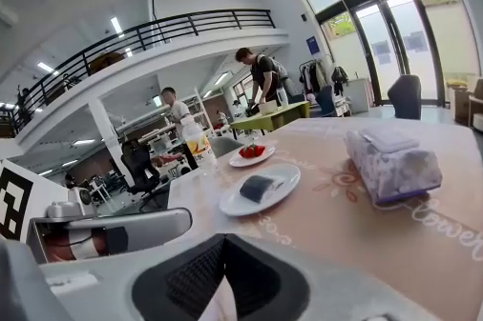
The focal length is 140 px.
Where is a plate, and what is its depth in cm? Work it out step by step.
Position in the image: (234, 204)
Opposite edges: (221, 209), (299, 170)
Span in pixels = sqrt((299 - 221)^2 + (209 - 170)^2) = 87 px
Actual span: about 16.6 cm
Depth = focal length * actual span / span in pixels = 140 * 16.6 / 87 = 26.7 cm
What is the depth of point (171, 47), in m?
2.442
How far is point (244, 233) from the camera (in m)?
0.196
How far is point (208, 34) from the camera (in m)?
2.652
